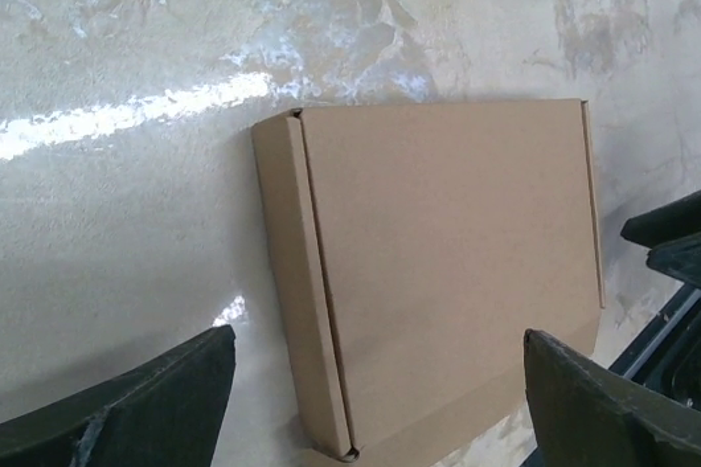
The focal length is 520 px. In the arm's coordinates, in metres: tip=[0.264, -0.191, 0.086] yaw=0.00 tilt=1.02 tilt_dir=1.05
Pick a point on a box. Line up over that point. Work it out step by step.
Box: pixel (433, 234)
Going straight down, the gripper lands at: (260, 312)
Error right in the picture: about 0.063 m
Error up in the picture: about 0.032 m
Picture right, in the arm's axes = (cos(yaw), sin(yaw)) = (cos(0.00), sin(0.00)) = (1.000, 0.000)
Picture up, in the arm's axes = (-sin(yaw), cos(yaw)) = (0.000, 1.000)
Move = error right * picture right + error up * picture up = 0.063 * (1.000, 0.000) + 0.032 * (0.000, 1.000) = (0.063, 0.032) m
Target = tip + move = (0.264, -0.191) + (0.063, 0.032) = (0.327, -0.159) m
Distance to move = sqrt(0.063^2 + 0.032^2) = 0.071 m
Lined up to begin with (within 0.02 m)? 0.071 >= 0.02, so no
